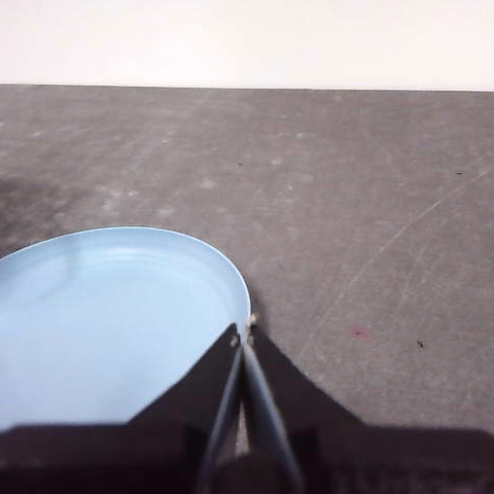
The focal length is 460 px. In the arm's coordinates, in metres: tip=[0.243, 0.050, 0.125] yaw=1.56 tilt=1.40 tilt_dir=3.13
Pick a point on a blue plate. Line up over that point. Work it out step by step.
Blue plate: pixel (60, 318)
Where the gripper would land: below the image
Offset right in the image: about -0.125 m
Offset up in the image: about 0.145 m
Image right, in the arm's axes = (cos(yaw), sin(yaw)) = (cos(1.56), sin(1.56)) = (0.011, 1.000)
Image up, in the arm's axes = (-sin(yaw), cos(yaw)) = (-1.000, 0.011)
Move = offset right * image right + offset up * image up = -0.125 * (0.011, 1.000) + 0.145 * (-1.000, 0.011) = (-0.146, -0.123) m
Target = tip + move = (0.243, 0.050) + (-0.146, -0.123) = (0.097, -0.073) m
Distance to move = sqrt((-0.146)^2 + (-0.123)^2) = 0.191 m
Lined up already (within 0.02 m)? 0.191 >= 0.02, so no
